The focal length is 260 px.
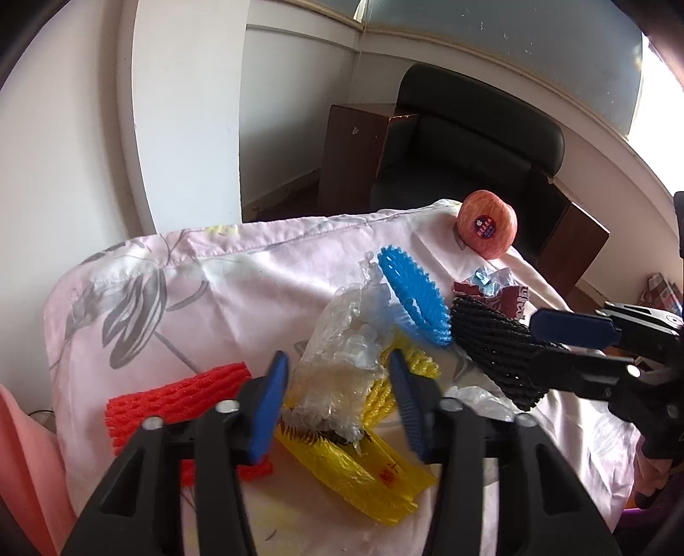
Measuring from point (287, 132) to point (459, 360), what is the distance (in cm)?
121.3

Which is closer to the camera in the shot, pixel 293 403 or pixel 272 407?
pixel 272 407

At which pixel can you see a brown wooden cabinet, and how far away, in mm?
[351,158], 710 mm

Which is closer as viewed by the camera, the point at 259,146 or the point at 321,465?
the point at 321,465

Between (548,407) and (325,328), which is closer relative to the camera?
(325,328)

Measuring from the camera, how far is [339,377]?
4.40 inches

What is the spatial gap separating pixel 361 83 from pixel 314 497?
1689 millimetres

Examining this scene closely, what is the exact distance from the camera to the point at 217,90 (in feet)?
1.324

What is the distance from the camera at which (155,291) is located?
0.174 meters

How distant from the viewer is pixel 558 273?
1.971ft

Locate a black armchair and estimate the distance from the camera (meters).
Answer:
(479, 141), 0.864 meters

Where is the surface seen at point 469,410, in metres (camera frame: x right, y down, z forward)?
(0.041, 0.039, 0.071)

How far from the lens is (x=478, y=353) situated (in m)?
0.170

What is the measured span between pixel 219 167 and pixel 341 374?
2.050 ft

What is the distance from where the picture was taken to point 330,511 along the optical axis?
4.10 inches

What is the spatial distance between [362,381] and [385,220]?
19.8cm

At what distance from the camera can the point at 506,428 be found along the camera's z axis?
0.066 meters

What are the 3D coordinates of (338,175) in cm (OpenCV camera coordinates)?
(-0.6, -35.3, 76.4)

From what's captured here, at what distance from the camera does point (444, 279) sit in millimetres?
246

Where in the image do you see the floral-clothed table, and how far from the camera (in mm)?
(240, 274), 199 mm
